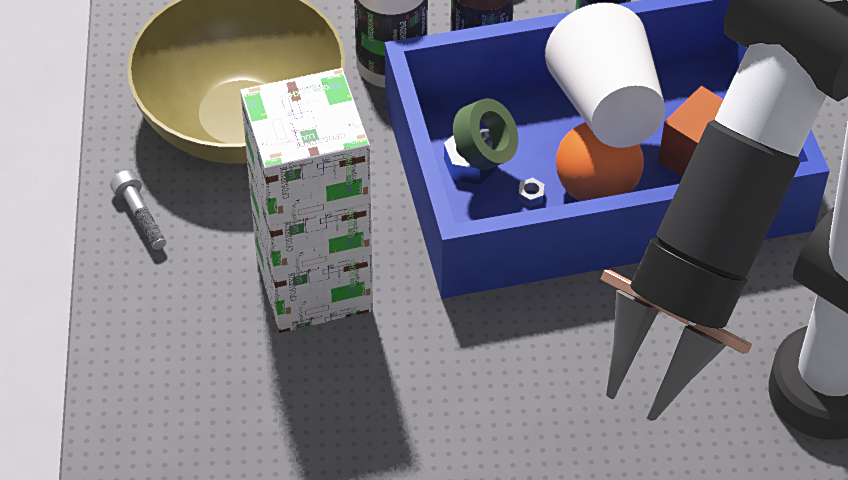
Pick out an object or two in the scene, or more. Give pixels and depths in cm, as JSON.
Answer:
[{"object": "nut", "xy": [533, 187], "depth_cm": 163.2}, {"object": "bolt", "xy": [129, 192], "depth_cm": 161.3}]

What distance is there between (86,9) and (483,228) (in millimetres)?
1574

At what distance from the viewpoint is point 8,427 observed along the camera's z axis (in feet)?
8.354

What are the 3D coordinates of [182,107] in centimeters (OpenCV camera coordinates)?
(-19.6, -10.8, 167.9)

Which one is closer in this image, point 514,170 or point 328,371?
point 328,371

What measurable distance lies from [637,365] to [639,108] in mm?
192

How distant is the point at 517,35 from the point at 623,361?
1.844 feet

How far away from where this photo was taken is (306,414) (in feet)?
4.960

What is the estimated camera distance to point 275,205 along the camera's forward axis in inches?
56.33

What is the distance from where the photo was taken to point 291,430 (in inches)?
59.20

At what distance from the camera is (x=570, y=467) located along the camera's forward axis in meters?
1.487

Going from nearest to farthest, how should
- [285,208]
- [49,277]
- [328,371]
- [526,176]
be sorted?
[285,208], [328,371], [526,176], [49,277]

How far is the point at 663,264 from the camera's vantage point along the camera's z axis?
1097 millimetres

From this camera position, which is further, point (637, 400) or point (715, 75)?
point (715, 75)

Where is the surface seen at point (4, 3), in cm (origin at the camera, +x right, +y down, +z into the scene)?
(-60.4, -34.1, 297.4)

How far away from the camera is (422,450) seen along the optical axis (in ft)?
4.903

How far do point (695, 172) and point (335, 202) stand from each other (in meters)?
0.408

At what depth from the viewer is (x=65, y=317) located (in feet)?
8.680
